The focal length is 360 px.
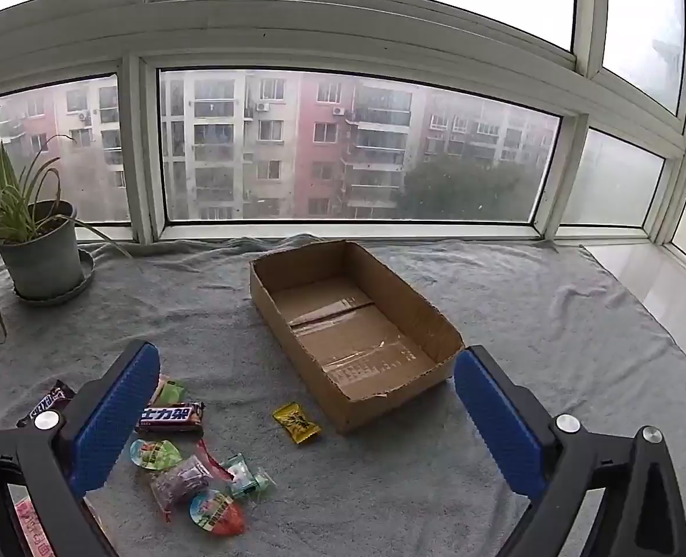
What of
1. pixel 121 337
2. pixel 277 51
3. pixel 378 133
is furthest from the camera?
pixel 378 133

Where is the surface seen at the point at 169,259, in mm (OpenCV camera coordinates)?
(-289, -28, 546)

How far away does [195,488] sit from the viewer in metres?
0.25

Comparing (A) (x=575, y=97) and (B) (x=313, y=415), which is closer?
(B) (x=313, y=415)

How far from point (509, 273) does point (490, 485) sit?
0.45 metres

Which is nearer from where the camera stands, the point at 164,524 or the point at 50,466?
the point at 50,466

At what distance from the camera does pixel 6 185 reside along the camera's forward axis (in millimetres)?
310

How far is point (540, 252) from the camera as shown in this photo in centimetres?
74.7

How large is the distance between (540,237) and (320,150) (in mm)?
588

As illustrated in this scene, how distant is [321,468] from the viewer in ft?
1.01

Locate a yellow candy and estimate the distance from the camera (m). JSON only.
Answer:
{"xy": [295, 422], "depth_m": 0.340}

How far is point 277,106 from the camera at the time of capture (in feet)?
1.75

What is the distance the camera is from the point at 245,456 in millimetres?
305

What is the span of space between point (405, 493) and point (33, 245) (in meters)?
0.53

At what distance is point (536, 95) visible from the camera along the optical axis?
0.56m

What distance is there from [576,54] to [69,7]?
0.99 m

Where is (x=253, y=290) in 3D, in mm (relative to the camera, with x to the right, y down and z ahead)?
(-119, 16, 470)

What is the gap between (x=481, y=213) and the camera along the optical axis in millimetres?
763
